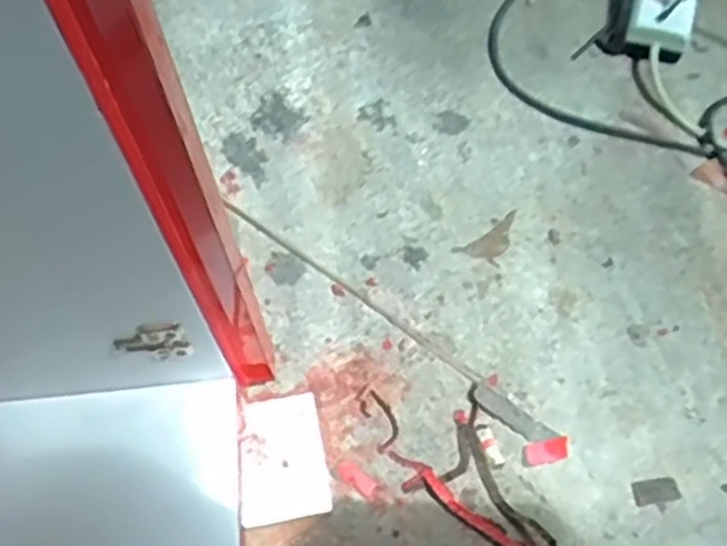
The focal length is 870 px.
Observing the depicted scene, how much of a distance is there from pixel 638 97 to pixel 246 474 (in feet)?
1.705

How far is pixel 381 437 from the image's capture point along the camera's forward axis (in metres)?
0.725

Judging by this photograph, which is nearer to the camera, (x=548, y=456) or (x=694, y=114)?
(x=548, y=456)

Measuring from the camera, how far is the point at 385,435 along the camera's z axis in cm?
72.6

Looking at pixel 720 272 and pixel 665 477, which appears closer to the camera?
pixel 665 477

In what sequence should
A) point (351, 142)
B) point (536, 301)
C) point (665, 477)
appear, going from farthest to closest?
point (351, 142) → point (536, 301) → point (665, 477)

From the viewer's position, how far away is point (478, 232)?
0.816 meters

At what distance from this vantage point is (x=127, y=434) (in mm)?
622

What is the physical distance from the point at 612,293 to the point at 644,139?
0.569 feet

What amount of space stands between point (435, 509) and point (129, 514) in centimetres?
23.9

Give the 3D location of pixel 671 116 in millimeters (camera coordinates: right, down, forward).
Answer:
(295, -149, 846)

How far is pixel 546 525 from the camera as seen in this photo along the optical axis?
686mm

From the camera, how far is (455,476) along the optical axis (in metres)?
0.705

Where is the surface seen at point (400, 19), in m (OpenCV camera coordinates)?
(0.038, -0.259, 0.911)

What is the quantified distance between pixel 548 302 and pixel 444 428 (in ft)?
0.489

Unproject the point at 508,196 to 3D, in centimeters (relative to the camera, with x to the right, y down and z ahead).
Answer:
(13.6, -7.1, 82.8)

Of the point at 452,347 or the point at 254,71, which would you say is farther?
the point at 254,71

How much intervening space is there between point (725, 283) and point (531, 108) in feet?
0.813

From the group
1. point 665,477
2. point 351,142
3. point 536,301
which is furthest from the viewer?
point 351,142

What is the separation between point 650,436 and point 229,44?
22.05 inches

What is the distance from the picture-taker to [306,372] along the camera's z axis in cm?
75.5

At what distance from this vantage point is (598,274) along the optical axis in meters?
0.779

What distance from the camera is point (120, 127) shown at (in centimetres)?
39.0
